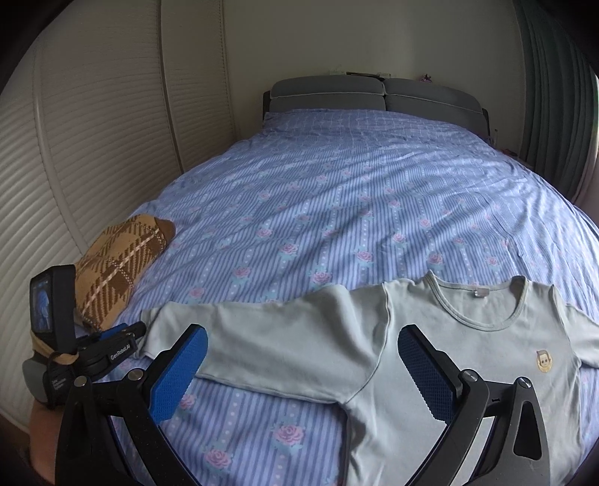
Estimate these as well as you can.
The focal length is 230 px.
In this picture, how far from the camera is the pale green long-sleeved shirt at [465, 345]?
a) 4.2 centimeters
b) 18.4 centimeters
c) 38.8 centimeters
d) 8.8 centimeters
b)
Is it more than 20 centimeters from the camera to the blue striped floral sheet at [356, 209]?
a) No
b) Yes
b)
Tell me the distance between the camera and the grey headboard at [374, 94].
a) 64.4 centimeters
b) 136.6 centimeters
b)
